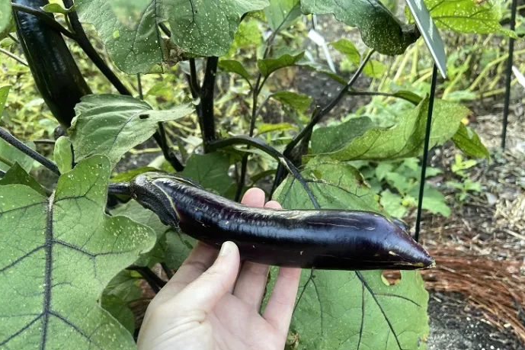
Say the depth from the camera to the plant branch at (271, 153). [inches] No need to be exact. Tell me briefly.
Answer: Its depth is about 20 inches.
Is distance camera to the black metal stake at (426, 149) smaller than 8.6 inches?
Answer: no
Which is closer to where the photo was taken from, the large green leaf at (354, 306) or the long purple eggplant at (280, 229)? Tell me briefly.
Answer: the long purple eggplant
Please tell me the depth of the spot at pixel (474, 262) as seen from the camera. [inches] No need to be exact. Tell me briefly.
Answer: That's 29 inches.
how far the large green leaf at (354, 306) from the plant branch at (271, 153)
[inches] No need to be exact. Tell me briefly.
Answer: It's about 5 inches.
